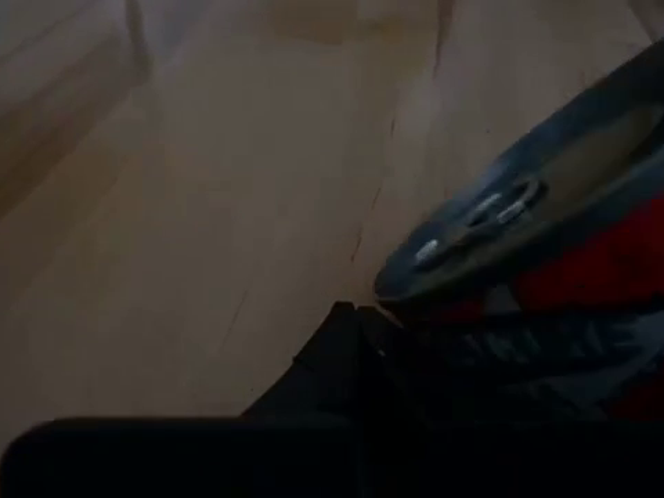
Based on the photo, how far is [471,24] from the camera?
259mm

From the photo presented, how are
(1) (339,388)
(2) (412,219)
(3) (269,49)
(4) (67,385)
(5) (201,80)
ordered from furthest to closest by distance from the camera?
(3) (269,49)
(5) (201,80)
(2) (412,219)
(4) (67,385)
(1) (339,388)

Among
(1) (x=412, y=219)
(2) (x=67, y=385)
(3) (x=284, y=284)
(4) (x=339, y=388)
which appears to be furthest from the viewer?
(1) (x=412, y=219)

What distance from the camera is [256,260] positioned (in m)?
0.119

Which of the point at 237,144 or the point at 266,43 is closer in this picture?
the point at 237,144

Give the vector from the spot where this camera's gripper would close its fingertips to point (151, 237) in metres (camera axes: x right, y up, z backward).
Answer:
(-0.056, 0.023, -0.009)

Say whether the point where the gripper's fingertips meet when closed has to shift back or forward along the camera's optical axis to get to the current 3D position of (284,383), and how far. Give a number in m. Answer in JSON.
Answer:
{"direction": "back", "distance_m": 0.043}

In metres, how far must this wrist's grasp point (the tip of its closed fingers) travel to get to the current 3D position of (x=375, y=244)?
0.031

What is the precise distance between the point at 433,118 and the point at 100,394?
0.161m

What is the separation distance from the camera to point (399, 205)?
15.0 cm

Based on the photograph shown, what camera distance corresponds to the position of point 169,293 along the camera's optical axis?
10.9 centimetres

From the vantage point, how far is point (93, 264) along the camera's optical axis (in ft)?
0.363

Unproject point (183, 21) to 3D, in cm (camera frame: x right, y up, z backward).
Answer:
(-7.1, 10.8, -21.1)

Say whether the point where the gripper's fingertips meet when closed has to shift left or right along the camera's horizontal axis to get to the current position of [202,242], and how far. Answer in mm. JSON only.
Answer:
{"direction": "left", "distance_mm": 43}

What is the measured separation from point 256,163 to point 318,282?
50 millimetres

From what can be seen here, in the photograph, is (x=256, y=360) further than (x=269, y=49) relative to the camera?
No

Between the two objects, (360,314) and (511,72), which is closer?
(360,314)

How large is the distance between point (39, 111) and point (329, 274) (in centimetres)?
11.1

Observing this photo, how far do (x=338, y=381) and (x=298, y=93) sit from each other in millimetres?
145

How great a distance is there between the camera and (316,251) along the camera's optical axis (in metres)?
0.125

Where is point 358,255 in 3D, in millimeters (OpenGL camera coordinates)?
(8, -2, -128)

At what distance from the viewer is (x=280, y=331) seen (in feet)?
0.356

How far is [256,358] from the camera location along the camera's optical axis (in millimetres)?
103

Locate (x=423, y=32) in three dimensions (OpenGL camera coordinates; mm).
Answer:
(50, 117, -243)

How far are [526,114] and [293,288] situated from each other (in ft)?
0.481

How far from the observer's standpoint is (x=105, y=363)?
0.096 meters

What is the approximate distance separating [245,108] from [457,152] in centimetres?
8.4
